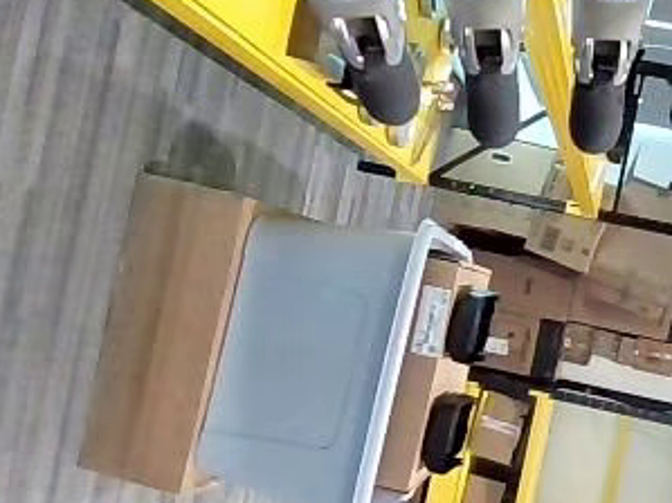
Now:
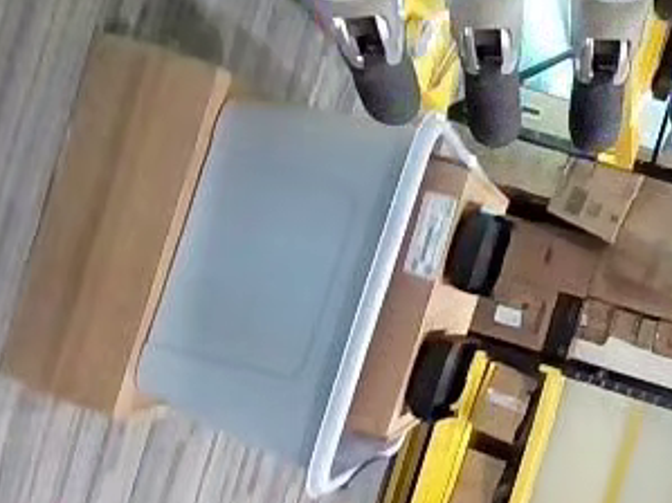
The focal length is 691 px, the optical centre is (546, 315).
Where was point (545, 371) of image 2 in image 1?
[534, 395]
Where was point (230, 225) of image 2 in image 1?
[264, 325]
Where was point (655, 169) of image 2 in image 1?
[616, 217]
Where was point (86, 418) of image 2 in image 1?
[146, 494]
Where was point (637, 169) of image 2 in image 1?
[600, 217]
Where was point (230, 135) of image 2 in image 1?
[258, 251]
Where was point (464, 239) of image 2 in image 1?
[458, 319]
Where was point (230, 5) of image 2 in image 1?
[238, 126]
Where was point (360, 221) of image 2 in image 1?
[374, 314]
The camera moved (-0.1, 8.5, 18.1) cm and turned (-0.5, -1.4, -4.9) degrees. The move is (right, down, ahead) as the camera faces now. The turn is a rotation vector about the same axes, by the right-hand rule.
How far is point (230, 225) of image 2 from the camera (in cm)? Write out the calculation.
Same point in image 1: (264, 325)
Lens distortion: small
Corrected for the turn = (264, 325) rotated by (0.5, 1.4, 4.9) degrees = (284, 296)
Disparity in y = 296 - 225 = 71 px
Pixels from centre = 296 - 315 = -19 px
Depth = (focal length · move down - pixels from centre · move ahead) / disparity = (691 · 8.5 - (-19) · 18.1) / 71 = (5873.5 - (-343.9)) / 71 = 6217.4 / 71 = 87.6 cm
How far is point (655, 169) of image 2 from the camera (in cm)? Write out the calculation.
Same point in image 1: (616, 217)
Lens distortion: small
Corrected for the turn = (616, 217) rotated by (0.5, 1.4, 4.9) degrees = (642, 218)
Disparity in y = 218 - 169 = 49 px
Pixels from centre = 218 - 315 = -97 px
Depth = (focal length · move down - pixels from centre · move ahead) / disparity = (691 · 8.5 - (-97) · 18.1) / 49 = (5873.5 - (-1755.7)) / 49 = 7629.2 / 49 = 155.7 cm
